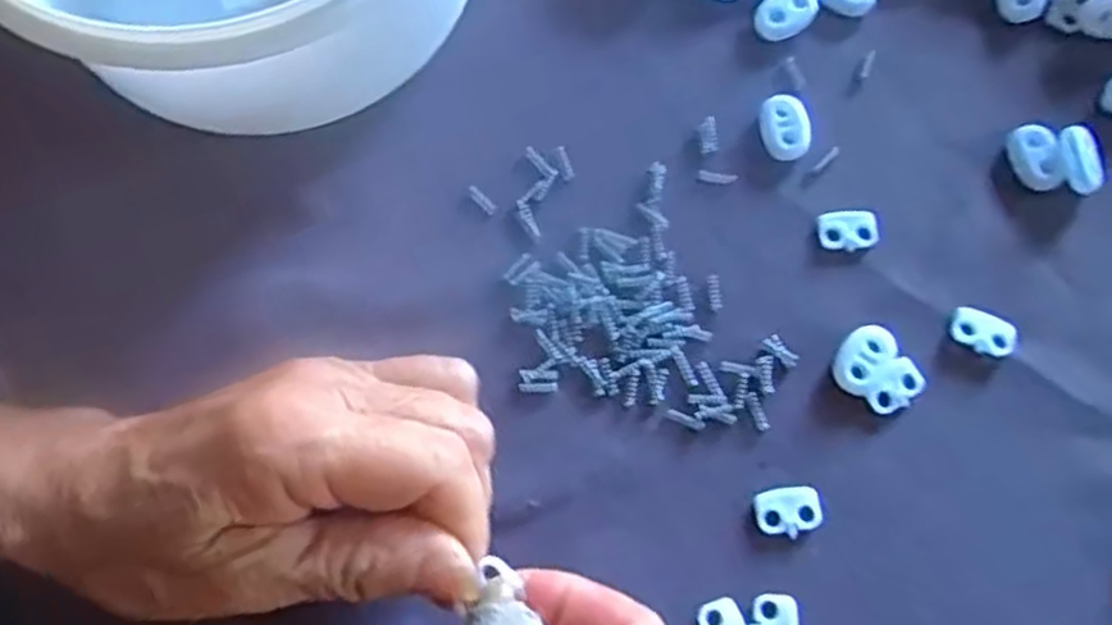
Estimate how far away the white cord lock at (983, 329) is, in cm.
27.8
